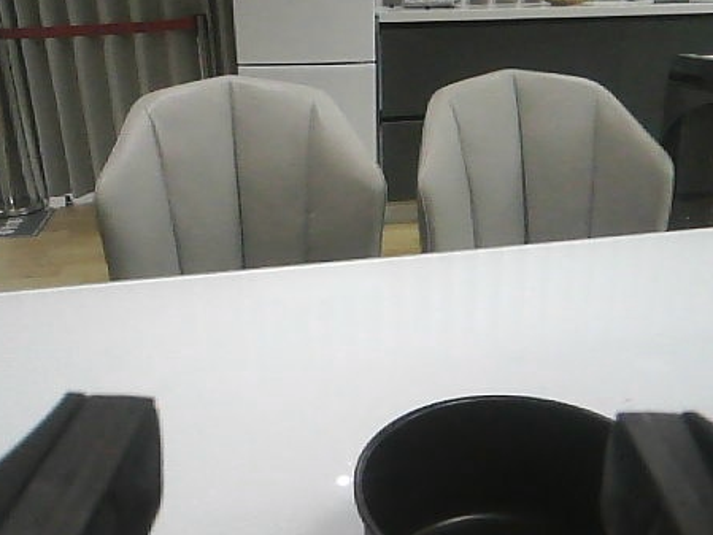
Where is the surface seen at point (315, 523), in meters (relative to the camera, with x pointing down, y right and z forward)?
(0.167, -0.027, 0.511)

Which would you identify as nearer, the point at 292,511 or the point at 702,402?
the point at 292,511

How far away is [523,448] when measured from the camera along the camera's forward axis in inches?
18.80

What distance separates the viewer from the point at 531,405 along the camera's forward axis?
1.536ft

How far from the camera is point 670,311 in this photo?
0.81m

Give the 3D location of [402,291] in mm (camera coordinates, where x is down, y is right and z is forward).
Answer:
(27, 52, 880)

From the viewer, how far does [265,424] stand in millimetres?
626

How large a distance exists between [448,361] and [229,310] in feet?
0.84

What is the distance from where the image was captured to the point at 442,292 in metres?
0.87

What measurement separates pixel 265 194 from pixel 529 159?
20.13 inches

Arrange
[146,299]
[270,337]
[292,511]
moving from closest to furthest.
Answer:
1. [292,511]
2. [270,337]
3. [146,299]

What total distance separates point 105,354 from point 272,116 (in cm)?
77.5

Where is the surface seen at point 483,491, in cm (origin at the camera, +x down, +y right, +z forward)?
(14.4, 8.2, 49.7)

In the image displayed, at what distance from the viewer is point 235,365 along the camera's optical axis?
2.374ft

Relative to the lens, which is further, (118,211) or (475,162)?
(475,162)

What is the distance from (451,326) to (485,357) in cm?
7.5

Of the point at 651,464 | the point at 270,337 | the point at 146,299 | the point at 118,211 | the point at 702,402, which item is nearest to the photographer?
the point at 651,464

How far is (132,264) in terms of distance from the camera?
1.33 m

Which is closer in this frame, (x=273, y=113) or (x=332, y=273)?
(x=332, y=273)

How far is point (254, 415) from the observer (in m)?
0.64

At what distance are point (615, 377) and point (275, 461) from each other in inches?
12.34

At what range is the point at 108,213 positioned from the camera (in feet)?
4.23

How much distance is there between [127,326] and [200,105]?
27.53 inches
